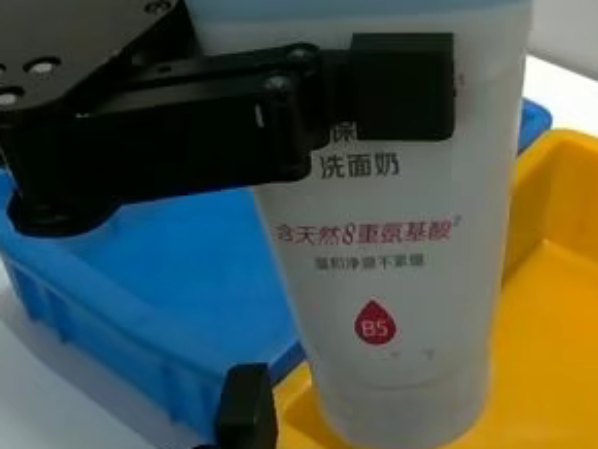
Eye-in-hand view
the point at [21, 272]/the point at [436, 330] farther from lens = the point at [21, 272]
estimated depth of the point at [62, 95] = 0.127 m
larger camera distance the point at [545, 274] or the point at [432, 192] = the point at [545, 274]
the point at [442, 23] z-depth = 0.132 m
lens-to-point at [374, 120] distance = 0.134 m
